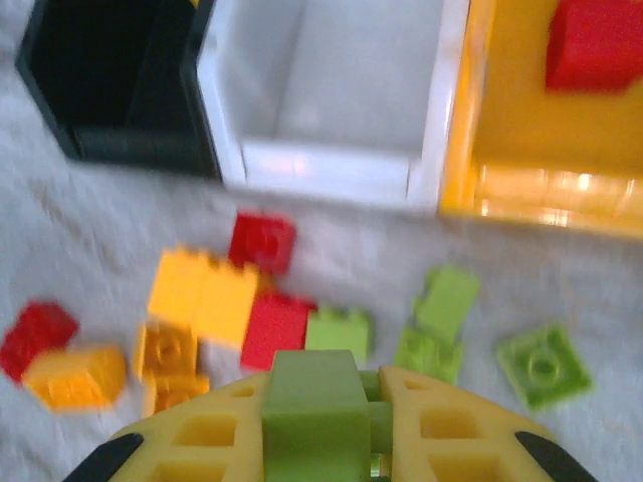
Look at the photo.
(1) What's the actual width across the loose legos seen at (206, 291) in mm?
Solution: 44 mm
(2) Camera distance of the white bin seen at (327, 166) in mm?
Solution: I'd estimate 204 mm.
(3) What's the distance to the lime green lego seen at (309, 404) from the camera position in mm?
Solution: Roughly 69 mm from the viewpoint.
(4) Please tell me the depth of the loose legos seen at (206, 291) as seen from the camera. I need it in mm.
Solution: It's 219 mm away.
